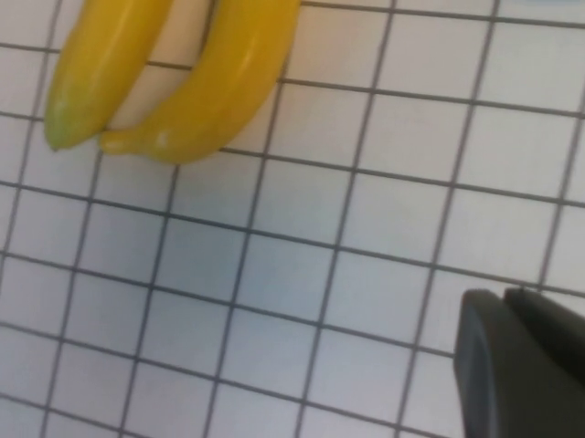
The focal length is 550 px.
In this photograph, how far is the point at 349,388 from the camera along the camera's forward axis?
0.29 metres

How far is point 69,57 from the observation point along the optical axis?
288 mm

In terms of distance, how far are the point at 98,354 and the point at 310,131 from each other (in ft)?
0.58

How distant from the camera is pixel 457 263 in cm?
28.1

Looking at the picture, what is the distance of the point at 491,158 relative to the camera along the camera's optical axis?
0.916ft

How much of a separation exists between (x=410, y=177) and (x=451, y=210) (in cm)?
2.6

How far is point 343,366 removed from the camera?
0.955 ft

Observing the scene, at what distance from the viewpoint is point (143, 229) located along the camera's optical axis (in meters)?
0.32

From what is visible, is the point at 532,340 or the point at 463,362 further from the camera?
the point at 463,362

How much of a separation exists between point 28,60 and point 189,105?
0.463 feet

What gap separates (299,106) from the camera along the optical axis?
0.30m

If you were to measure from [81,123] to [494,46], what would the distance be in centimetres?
21.9

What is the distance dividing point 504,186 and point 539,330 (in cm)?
19.6

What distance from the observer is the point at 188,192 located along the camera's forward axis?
31.8cm

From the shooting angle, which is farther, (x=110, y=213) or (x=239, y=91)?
(x=110, y=213)

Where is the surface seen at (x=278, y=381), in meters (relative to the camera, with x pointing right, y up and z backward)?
(-0.007, -0.082, -0.299)

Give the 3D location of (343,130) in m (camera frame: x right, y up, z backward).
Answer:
(0.028, 0.054, -0.298)

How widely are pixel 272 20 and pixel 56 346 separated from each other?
224mm

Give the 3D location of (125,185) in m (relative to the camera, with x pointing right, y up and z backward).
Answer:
(-0.097, 0.027, -0.327)

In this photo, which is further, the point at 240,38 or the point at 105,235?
the point at 105,235

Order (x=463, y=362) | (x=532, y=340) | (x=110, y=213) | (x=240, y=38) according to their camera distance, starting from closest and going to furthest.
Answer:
(x=532, y=340) → (x=463, y=362) → (x=240, y=38) → (x=110, y=213)

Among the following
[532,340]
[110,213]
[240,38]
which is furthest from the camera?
[110,213]

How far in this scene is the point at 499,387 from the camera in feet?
0.26
